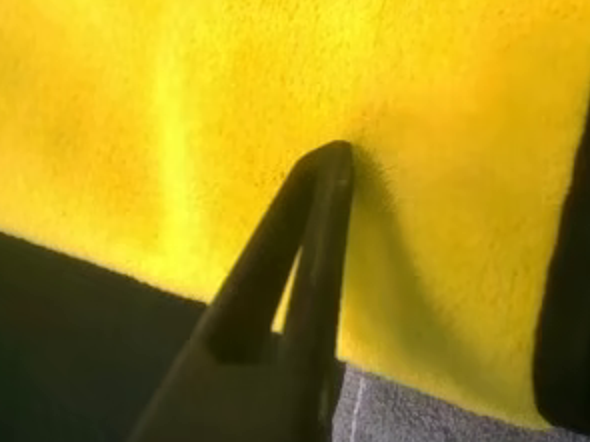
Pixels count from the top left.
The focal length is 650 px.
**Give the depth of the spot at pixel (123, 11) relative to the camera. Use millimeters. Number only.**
174

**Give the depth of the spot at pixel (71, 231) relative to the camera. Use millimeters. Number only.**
195

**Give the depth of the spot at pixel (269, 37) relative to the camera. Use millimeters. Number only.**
153

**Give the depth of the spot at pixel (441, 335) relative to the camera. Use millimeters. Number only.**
139

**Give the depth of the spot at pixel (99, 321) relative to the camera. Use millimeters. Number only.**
196

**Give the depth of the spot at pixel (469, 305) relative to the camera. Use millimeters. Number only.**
134

